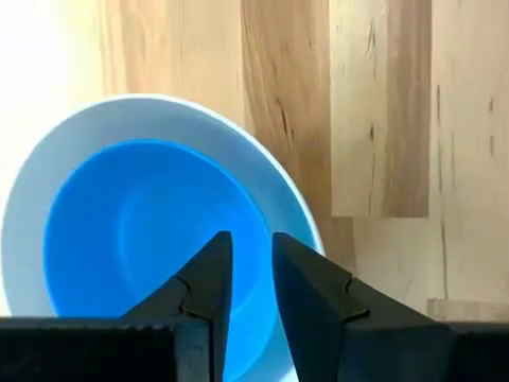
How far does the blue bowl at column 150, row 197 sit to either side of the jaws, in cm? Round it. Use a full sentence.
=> The lateral move that lines the hand up with the blue bowl at column 150, row 197 is 5 centimeters left.
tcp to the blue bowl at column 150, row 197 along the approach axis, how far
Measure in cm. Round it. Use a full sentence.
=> To be level with the blue bowl at column 150, row 197, the gripper must still advance 8 centimeters.
